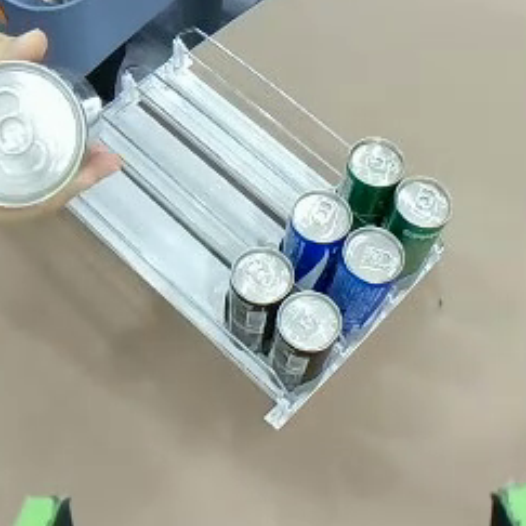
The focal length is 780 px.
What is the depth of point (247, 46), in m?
0.897
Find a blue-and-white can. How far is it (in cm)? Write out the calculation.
Position in the image: (371, 263)
Opposite edges: (339, 267), (386, 293)
Apparent size = sqrt((386 - 339)^2 + (293 - 267)^2) = 54 px
Real size: about 4.4 cm
Distance = focal length * real size / apparent size = 780 * 4.4 / 54 = 63.6 cm
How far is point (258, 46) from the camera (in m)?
0.899
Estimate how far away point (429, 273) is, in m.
0.789
